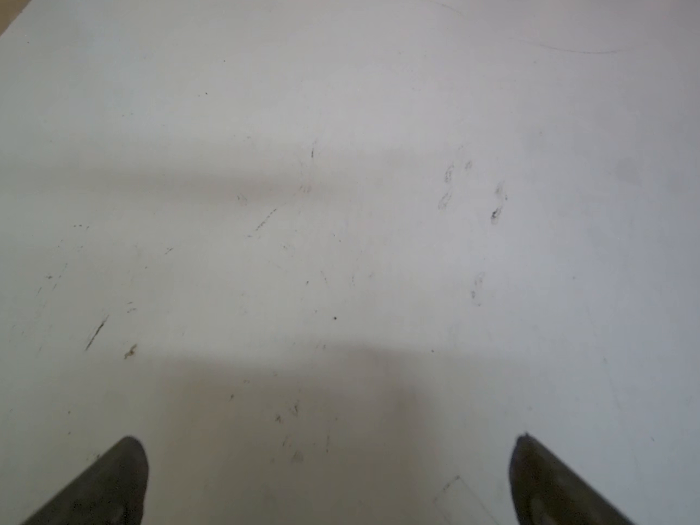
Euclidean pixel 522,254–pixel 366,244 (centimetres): 7
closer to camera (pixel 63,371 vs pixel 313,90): pixel 63,371
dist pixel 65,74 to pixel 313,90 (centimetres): 16
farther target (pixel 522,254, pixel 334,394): pixel 522,254
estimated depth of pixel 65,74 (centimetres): 22
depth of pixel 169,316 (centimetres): 15
